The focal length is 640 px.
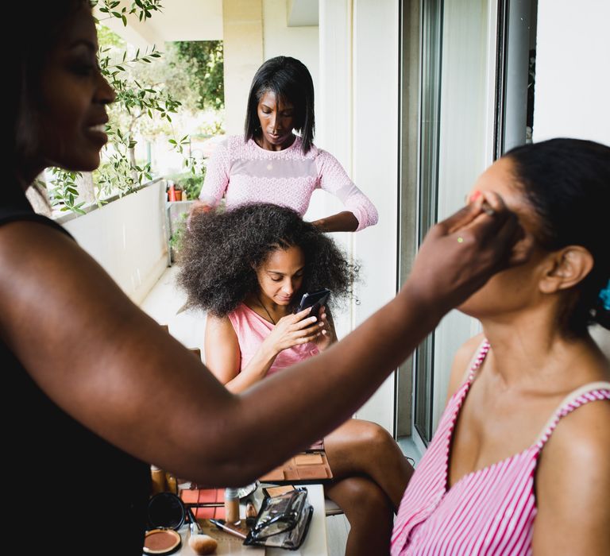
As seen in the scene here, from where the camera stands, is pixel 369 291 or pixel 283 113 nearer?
pixel 283 113

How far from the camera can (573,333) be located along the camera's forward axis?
110cm

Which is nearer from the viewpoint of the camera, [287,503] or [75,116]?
[75,116]

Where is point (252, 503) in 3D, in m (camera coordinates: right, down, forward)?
(-0.16, 0.68, 1.94)

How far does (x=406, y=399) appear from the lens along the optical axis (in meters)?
3.88

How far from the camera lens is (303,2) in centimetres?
659

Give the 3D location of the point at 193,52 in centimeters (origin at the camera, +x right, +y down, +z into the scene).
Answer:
(-293, -594, 1689)

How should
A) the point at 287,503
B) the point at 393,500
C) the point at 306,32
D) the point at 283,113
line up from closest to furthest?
the point at 287,503
the point at 393,500
the point at 283,113
the point at 306,32

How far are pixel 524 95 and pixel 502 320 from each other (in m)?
1.02

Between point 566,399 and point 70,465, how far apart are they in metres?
0.74

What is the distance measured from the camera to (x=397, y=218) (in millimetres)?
3672

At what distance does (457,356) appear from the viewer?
1.49 m

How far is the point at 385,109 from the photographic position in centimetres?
362

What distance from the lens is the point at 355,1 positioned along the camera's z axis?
356 cm

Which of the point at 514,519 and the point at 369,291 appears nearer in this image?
the point at 514,519

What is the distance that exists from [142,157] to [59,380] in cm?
1573

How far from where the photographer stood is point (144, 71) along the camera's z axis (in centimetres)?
1245

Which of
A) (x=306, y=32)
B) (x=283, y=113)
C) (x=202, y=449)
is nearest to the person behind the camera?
(x=202, y=449)

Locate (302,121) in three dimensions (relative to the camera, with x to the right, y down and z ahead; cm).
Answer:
(-1, -72, 295)

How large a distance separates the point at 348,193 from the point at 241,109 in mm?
5740

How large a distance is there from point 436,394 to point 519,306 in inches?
90.3

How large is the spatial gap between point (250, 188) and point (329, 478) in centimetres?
139

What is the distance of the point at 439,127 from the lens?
10.2ft
